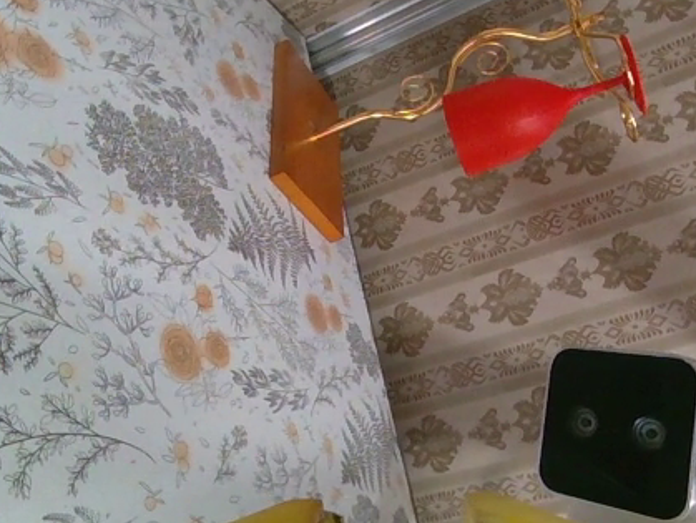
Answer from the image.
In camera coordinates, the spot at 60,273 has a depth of 14 in.
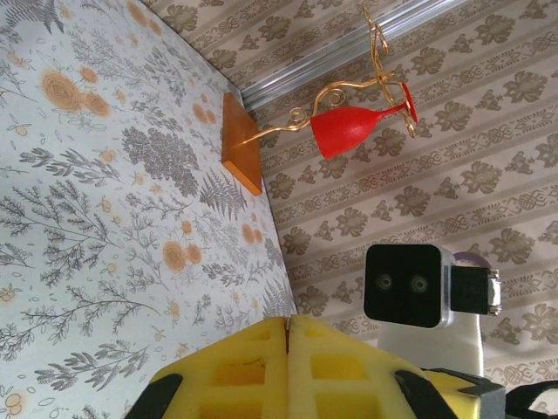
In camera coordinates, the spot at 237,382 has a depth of 3 in.
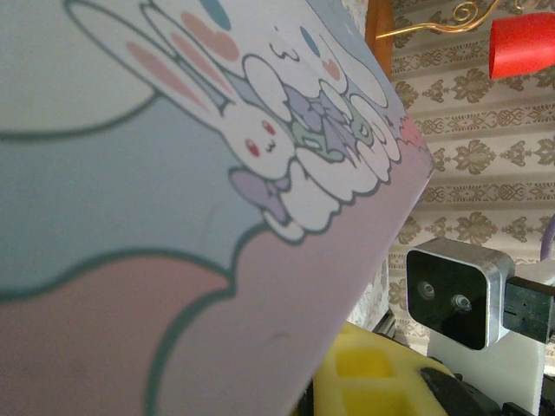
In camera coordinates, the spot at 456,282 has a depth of 6 in.
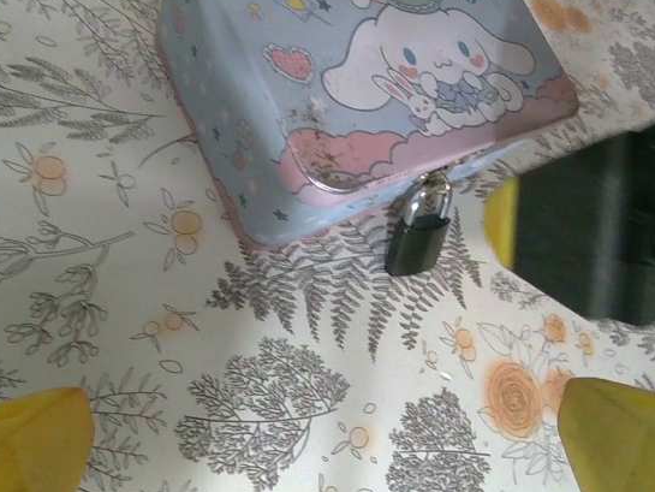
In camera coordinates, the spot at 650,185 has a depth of 6 in.
